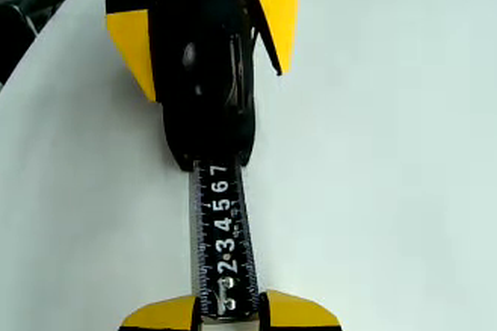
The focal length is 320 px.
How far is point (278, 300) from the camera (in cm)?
9.6
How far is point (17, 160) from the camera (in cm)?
17.3
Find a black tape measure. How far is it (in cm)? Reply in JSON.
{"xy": [225, 284], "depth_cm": 11.1}
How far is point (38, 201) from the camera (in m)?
0.15
